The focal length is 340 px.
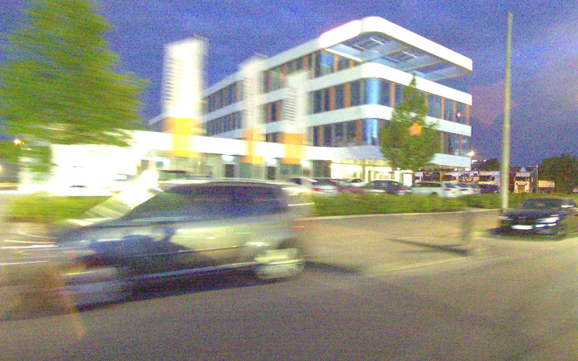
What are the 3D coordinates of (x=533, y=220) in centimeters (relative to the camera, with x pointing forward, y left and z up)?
(1125, -806, -128)

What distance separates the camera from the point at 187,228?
4743 millimetres

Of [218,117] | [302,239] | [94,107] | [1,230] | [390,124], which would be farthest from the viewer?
[218,117]

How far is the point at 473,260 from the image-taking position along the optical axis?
7.67 m

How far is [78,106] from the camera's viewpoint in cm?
1126

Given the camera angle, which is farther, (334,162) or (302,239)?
(334,162)

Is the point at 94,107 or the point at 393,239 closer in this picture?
the point at 393,239

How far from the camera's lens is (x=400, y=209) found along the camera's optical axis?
1725 cm

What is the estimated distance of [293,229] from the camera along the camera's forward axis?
18.5ft

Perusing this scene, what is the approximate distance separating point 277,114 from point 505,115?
24.4m

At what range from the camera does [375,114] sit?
29961 mm

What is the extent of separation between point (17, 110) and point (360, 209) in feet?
44.6

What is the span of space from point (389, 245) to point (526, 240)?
5.77 metres

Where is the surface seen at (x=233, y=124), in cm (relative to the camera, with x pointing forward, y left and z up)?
(4661, 775, 749)

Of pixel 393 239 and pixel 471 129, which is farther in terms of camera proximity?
pixel 471 129

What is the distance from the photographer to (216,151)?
86.6 ft

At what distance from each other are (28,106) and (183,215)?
8.33 meters

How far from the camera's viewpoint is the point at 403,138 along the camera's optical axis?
22.9 m

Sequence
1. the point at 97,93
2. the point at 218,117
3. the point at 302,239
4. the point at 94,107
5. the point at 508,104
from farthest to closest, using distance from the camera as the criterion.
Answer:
1. the point at 218,117
2. the point at 508,104
3. the point at 97,93
4. the point at 94,107
5. the point at 302,239

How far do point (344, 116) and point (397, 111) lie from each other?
7.16 meters

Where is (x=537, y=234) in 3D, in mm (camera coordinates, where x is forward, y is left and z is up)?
(11168, -8115, -1711)

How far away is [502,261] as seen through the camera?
762 centimetres

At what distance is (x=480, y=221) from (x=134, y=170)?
21653mm
